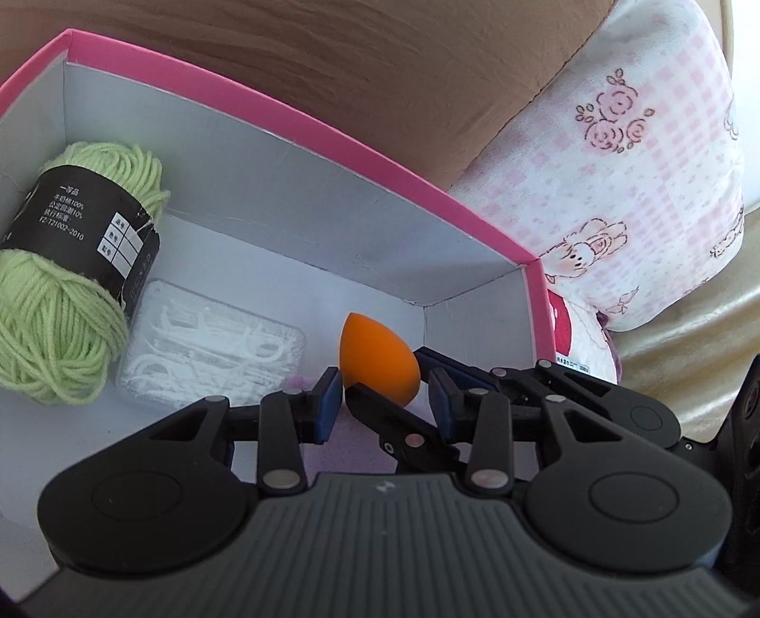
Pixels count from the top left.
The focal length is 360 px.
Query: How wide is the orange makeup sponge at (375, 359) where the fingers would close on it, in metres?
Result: 0.038 m
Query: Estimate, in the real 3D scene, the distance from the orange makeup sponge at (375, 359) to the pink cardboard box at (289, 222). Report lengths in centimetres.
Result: 9.1 cm
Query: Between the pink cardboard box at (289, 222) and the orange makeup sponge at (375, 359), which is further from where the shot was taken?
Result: the pink cardboard box
